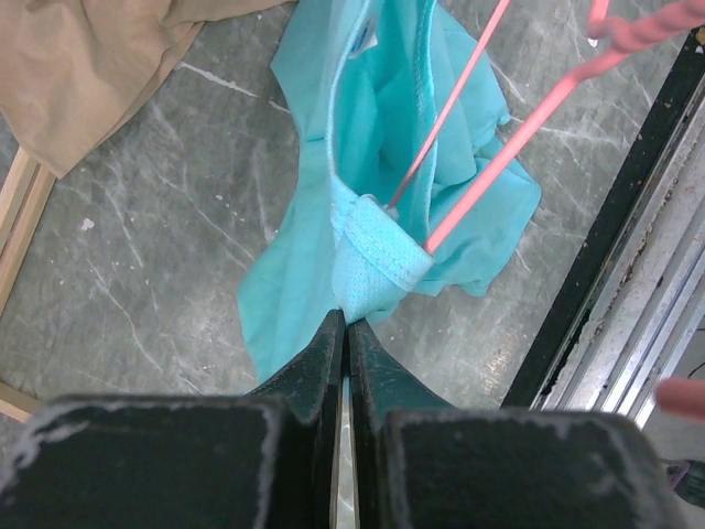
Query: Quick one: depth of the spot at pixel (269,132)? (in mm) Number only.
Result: 405
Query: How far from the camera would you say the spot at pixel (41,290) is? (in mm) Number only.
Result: 425
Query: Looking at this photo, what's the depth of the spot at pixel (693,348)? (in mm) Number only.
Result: 397
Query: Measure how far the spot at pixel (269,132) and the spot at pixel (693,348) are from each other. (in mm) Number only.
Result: 445
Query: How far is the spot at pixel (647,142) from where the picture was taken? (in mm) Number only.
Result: 388
